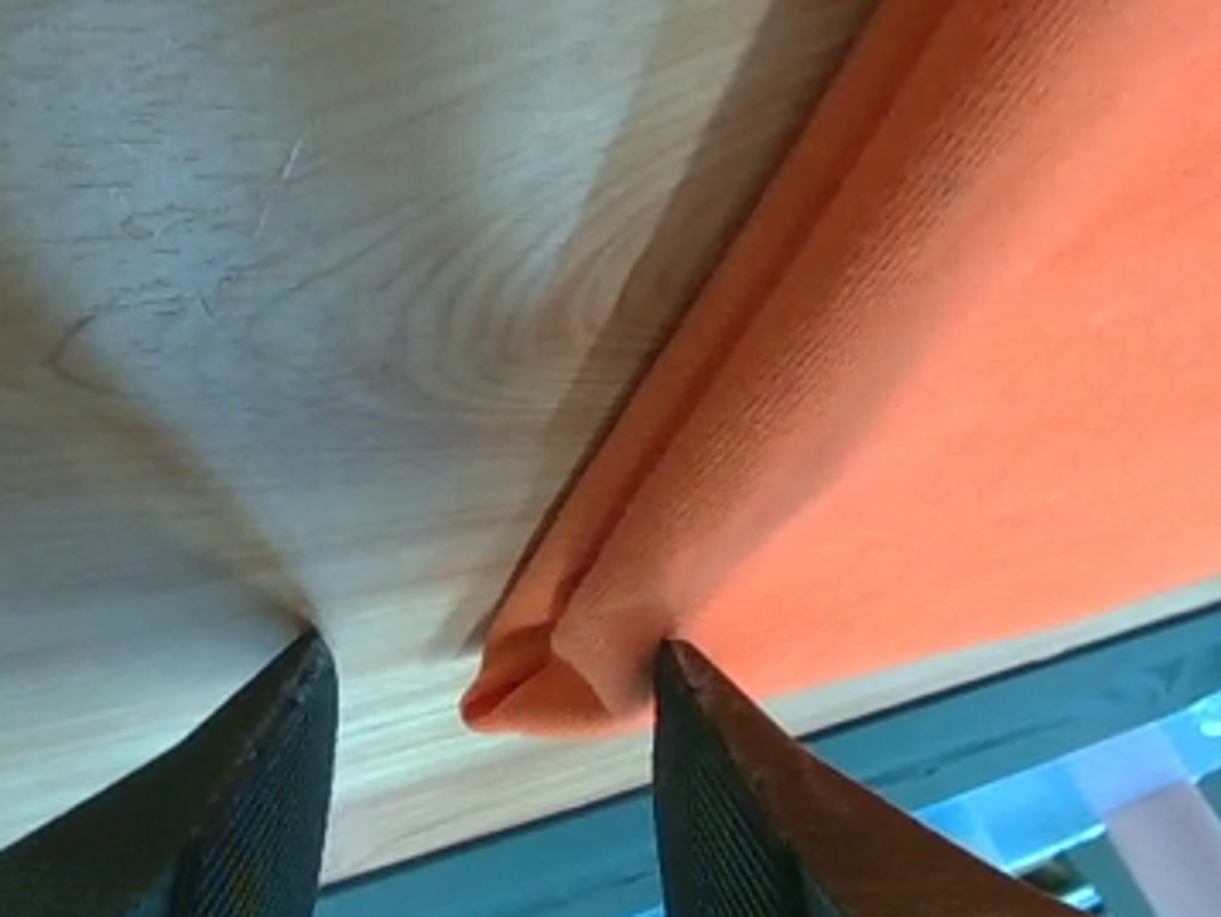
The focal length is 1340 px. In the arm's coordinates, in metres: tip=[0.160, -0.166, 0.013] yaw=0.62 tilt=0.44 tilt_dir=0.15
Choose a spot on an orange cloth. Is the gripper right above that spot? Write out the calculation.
Orange cloth: at (1154, 237)
Going straight down, the gripper lands at: (459, 601)
Offset right in the picture ~ 0.076 m
Offset up in the picture ~ 0.034 m
Picture right, in the arm's axes = (cos(yaw), sin(yaw)) = (cos(0.62), sin(0.62)) = (0.814, 0.581)
Picture up, in the arm's axes = (-sin(yaw), cos(yaw)) = (-0.581, 0.814)
Move = offset right * picture right + offset up * picture up = 0.076 * (0.814, 0.581) + 0.034 * (-0.581, 0.814) = (0.042, 0.072) m
Target = tip + move = (0.160, -0.166) + (0.042, 0.072) = (0.202, -0.094) m
Distance to move = sqrt(0.042**2 + 0.072**2) = 0.083 m
Lined up (within 0.02 m)? 0.083 >= 0.02, so no
